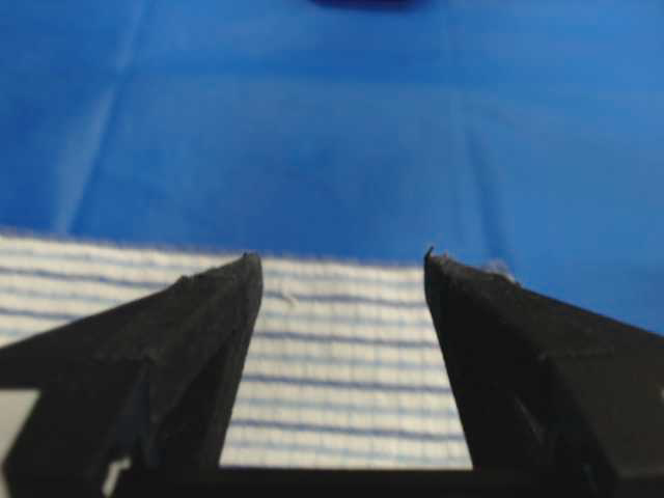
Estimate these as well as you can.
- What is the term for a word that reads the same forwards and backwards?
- A word that reads the same in both directions is called a palindrome.
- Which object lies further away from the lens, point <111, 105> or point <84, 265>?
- point <111, 105>
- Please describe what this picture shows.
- The picture shows two dark gripper fingers over a pale striped cloth, with a blue sheet behind it and a dark object partly visible at the top edge.
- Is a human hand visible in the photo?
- No, there is no human hand visible in the photo.
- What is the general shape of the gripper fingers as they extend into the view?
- Tapered and angular
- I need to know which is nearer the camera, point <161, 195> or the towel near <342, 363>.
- the towel near <342, 363>
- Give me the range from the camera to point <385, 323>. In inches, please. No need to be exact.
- approximately 15 in
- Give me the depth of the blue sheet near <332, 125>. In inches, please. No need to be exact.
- approximately 20 in
